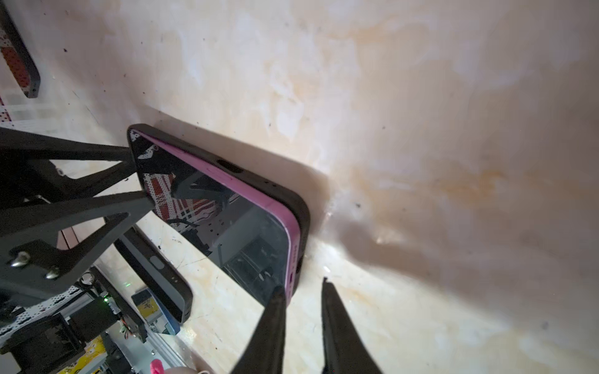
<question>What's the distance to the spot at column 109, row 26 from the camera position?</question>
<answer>13.8 cm</answer>
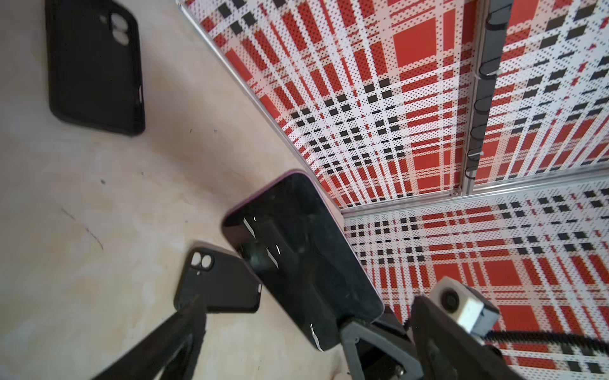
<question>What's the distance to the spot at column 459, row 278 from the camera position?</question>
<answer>67.4 cm</answer>
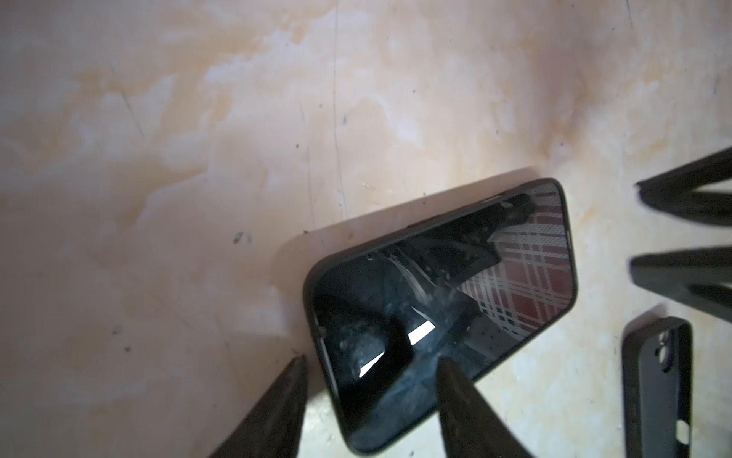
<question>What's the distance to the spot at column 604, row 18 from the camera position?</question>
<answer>17.2 cm</answer>
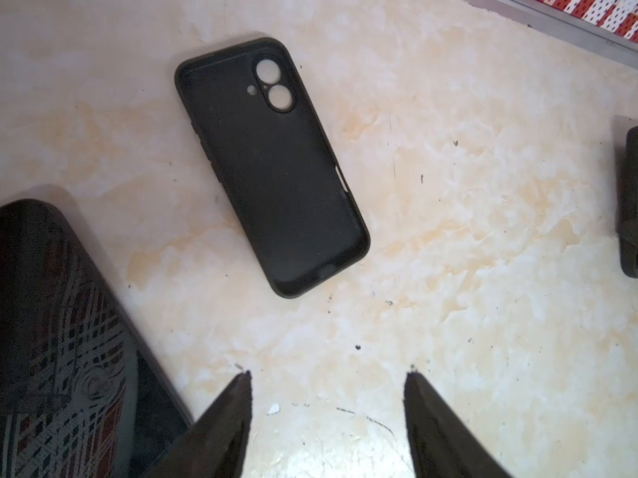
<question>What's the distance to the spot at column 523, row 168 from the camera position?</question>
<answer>24.3 cm</answer>
